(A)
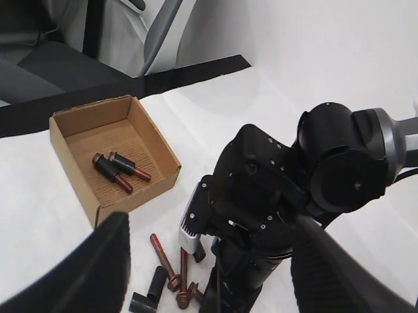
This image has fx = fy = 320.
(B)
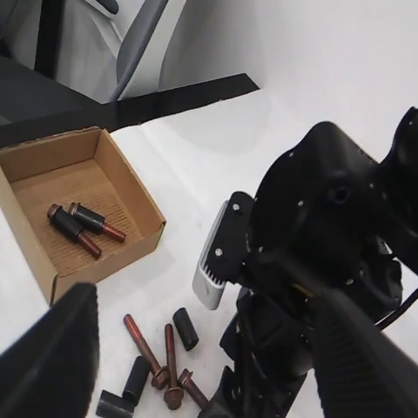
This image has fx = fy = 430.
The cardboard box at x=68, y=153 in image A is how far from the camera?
40.9 cm.
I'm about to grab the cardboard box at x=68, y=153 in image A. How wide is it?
13.7 cm.
